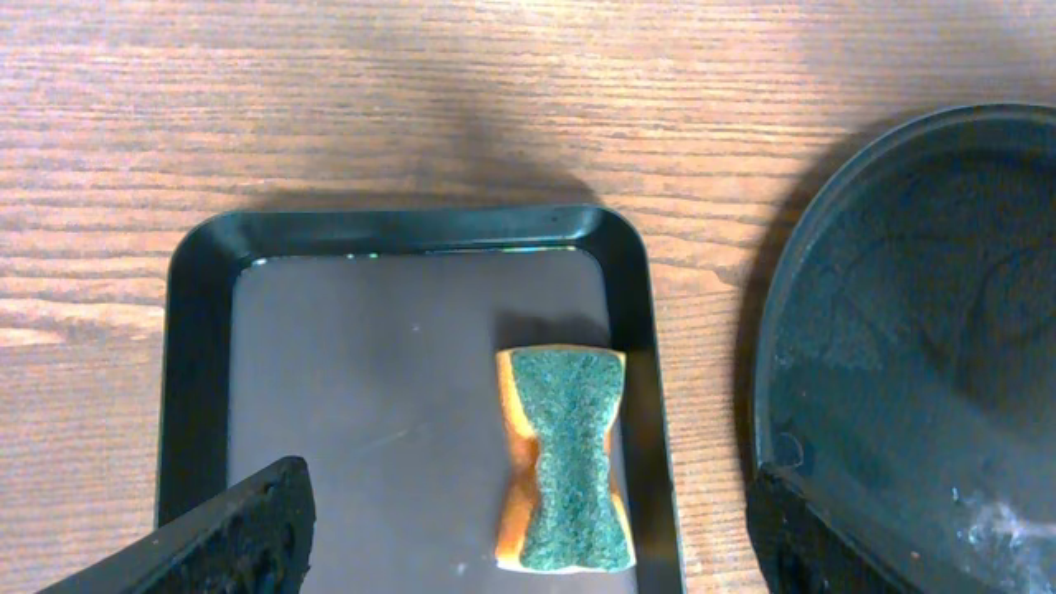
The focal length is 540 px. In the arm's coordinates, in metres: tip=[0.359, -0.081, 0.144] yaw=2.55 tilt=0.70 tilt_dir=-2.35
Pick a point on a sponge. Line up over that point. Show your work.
Sponge: at (566, 462)
Where the gripper would land: (476, 449)
Offset right in the image ~ 0.035 m
Offset up in the image ~ -0.004 m
Image right, in the arm's axes = (cos(yaw), sin(yaw)) = (cos(2.55), sin(2.55)) = (-0.830, 0.558)
Image up, in the arm's axes = (-sin(yaw), cos(yaw)) = (-0.558, -0.830)
Move = offset right * image right + offset up * image up = 0.035 * (-0.830, 0.558) + (-0.004) * (-0.558, -0.830) = (-0.027, 0.023) m
New position = tip + move = (0.359, -0.081) + (-0.027, 0.023) = (0.332, -0.058) m
Length of the move = sqrt((-0.027)**2 + 0.023**2) = 0.035 m
Already lined up (within 0.02 m)? 0.035 >= 0.02, so no
